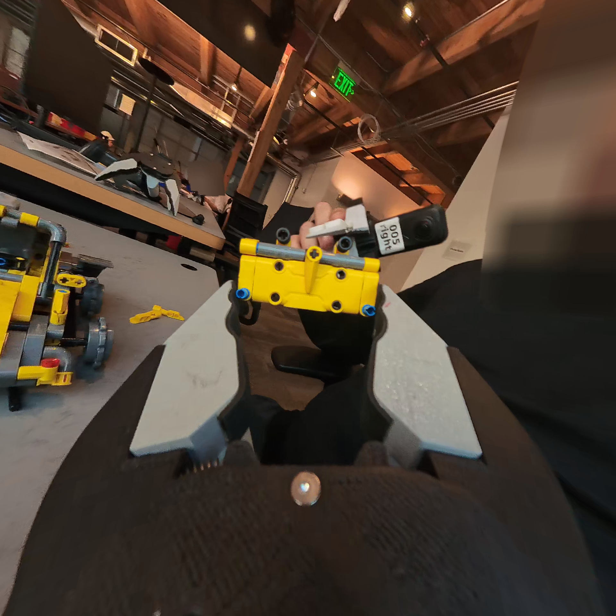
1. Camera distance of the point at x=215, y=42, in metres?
I'd say 2.951 metres.
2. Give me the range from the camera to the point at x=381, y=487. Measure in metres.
The point at x=381, y=487 sits about 0.050 metres away.
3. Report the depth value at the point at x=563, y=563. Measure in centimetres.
The camera is 4.4 centimetres from the point at x=563, y=563.
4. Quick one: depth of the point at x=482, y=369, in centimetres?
Maybe 24.9 centimetres.
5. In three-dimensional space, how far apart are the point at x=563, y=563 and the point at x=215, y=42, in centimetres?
Estimated: 437.4 centimetres.
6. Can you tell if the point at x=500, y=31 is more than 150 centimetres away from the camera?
Yes
